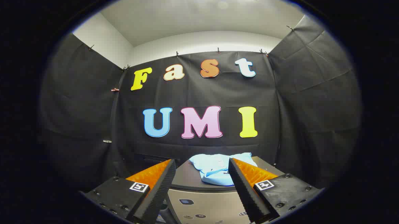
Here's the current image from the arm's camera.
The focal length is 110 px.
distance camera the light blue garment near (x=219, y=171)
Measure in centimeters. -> I'd say 32.4 cm.
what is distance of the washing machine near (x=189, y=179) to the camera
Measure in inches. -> I'd estimate 11.9 in.
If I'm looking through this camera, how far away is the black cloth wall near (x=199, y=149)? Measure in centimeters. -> It's roughly 88.2 cm from the lens.
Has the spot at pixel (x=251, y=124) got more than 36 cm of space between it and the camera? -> yes
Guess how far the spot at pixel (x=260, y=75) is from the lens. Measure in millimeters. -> Close to 940 mm.
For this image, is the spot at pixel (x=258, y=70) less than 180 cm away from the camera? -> yes
